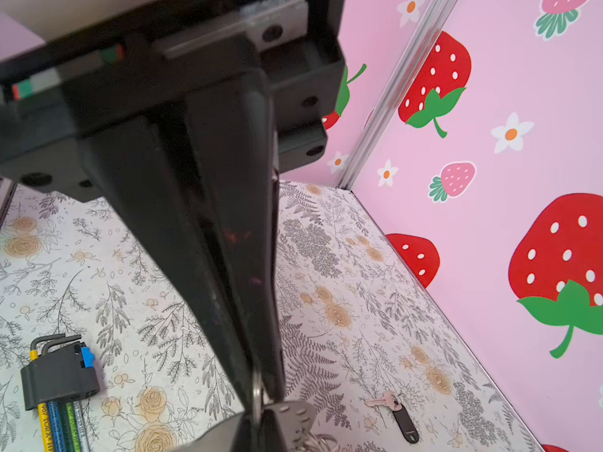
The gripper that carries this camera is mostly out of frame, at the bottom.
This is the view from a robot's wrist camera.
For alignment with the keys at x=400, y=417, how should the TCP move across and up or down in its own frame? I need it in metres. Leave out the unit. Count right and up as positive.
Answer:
(0.187, -0.283)
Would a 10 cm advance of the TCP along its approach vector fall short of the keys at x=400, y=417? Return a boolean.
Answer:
true
